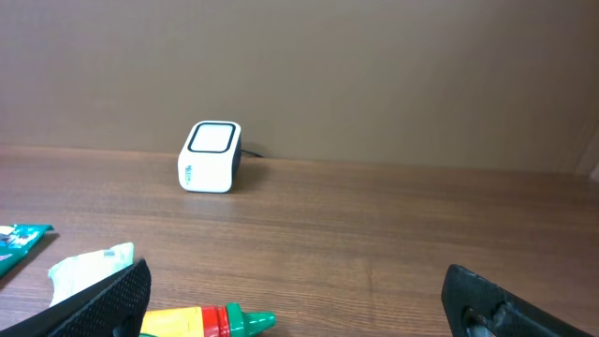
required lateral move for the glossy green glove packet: Left
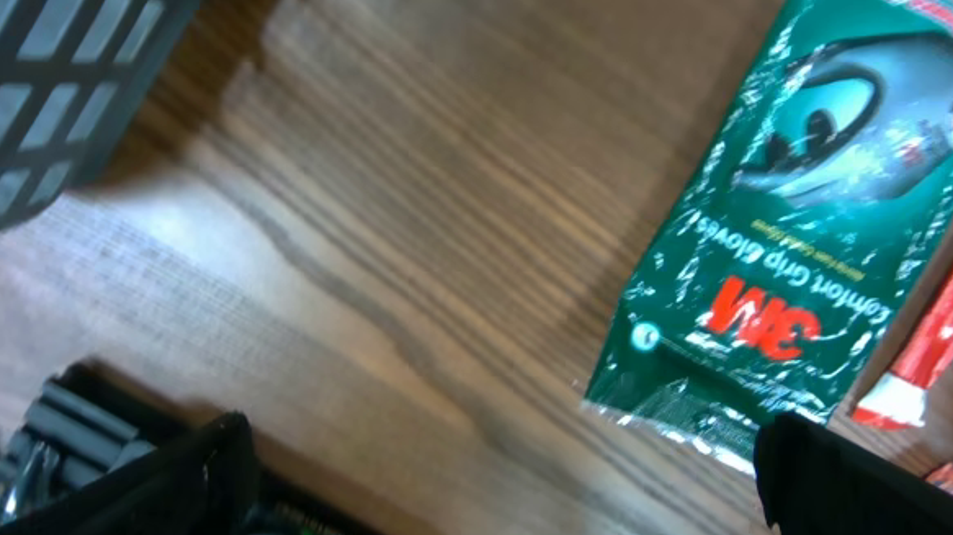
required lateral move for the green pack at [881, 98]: Right
